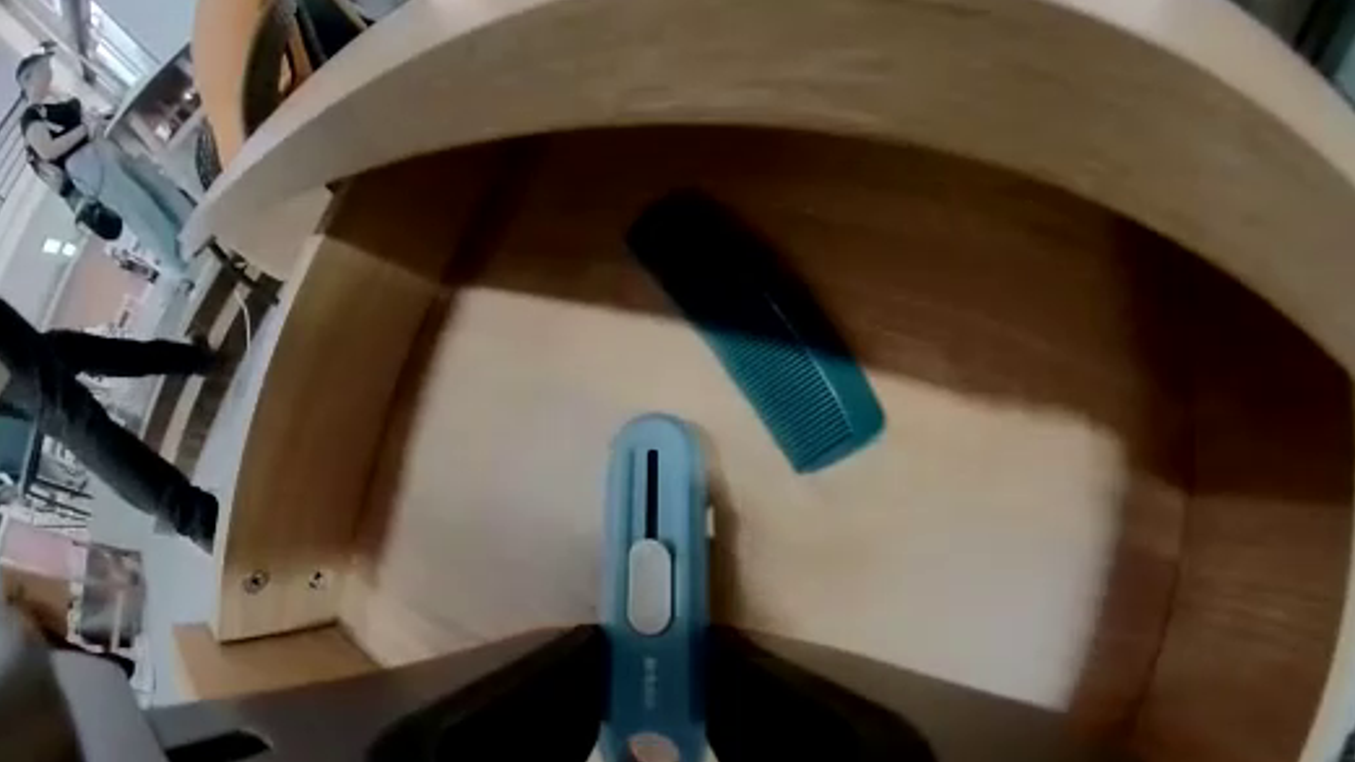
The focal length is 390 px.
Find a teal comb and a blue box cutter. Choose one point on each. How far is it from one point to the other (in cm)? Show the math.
Teal comb: pixel (760, 339), depth: about 11.5 cm
Blue box cutter: pixel (654, 555), depth: about 10.6 cm
Difference in the image plane: about 7.0 cm
Depth difference = 11.5 - 10.6 = 0.9 cm
Straight-line distance = sqrt(difference in the image plane^2 + depth difference^2) = sqrt(7.0^2 + 0.9^2) = 7.1 cm
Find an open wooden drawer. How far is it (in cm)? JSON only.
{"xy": [997, 537], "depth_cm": 9.6}
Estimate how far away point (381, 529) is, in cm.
16.3
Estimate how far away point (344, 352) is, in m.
0.142
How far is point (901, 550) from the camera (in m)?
0.106
